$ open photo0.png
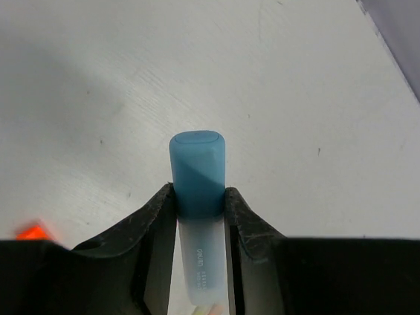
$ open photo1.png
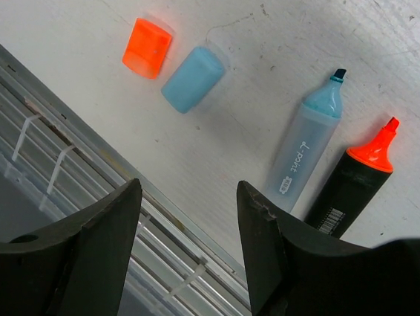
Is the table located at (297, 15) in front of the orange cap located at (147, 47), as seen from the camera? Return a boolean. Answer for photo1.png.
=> True
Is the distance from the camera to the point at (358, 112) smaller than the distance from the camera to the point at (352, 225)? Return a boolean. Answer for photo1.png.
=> True
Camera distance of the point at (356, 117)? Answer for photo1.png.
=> Approx. 17.3 cm.
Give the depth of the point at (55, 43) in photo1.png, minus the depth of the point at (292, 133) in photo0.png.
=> -15.2 cm.
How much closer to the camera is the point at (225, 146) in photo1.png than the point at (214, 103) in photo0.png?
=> 11.5 cm.
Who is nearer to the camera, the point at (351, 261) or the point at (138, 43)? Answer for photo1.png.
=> The point at (351, 261).
